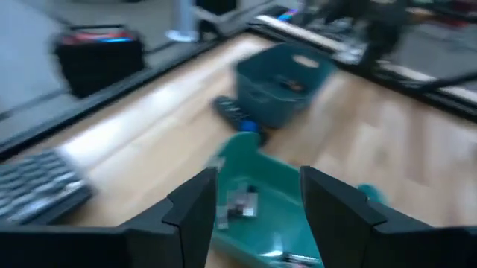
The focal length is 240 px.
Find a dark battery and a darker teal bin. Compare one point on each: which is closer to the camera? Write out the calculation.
Dark battery: at (98, 50), depth: about 152.8 cm
Darker teal bin: at (269, 100), depth: about 40.4 cm
Compare the depths: 40.4 < 152.8
Closer: darker teal bin
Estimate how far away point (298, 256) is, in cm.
29.3
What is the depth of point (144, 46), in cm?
163.6
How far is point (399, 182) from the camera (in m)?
0.41
